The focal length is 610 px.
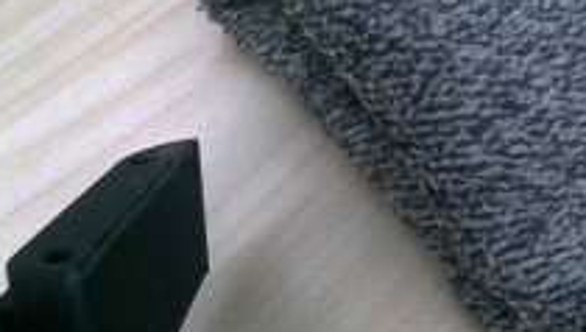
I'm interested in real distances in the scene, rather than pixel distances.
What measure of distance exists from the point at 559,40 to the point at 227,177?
0.070 meters

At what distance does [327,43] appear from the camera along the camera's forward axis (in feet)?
0.324

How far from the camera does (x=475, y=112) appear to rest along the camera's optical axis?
10.5 cm

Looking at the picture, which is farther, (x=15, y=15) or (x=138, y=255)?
(x=15, y=15)

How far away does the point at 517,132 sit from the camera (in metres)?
0.104

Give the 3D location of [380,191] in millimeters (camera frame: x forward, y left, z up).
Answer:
(115, -17, -5)

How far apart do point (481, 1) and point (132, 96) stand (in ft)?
0.244

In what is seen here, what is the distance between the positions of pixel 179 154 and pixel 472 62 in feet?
0.179

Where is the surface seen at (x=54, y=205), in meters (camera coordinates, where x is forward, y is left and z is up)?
(0.126, 0.046, -0.007)

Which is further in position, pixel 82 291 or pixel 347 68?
pixel 347 68

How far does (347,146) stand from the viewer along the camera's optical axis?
0.390 feet

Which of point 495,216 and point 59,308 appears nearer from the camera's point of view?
point 59,308

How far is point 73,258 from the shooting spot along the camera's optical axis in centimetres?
6.7

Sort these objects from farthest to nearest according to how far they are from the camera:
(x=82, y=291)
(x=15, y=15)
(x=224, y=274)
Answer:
(x=15, y=15)
(x=224, y=274)
(x=82, y=291)

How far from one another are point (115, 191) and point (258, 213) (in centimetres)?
4.5

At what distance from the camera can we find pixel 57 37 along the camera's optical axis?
13.9cm

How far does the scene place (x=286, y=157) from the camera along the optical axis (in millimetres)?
125

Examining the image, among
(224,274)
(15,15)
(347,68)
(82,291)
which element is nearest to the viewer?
(82,291)

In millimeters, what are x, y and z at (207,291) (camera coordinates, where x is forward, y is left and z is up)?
(118, 15, -23)

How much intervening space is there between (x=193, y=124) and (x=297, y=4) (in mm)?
40

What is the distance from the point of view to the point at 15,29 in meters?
0.141

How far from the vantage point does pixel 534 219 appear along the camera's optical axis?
0.329ft

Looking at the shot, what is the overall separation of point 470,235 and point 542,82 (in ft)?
0.104
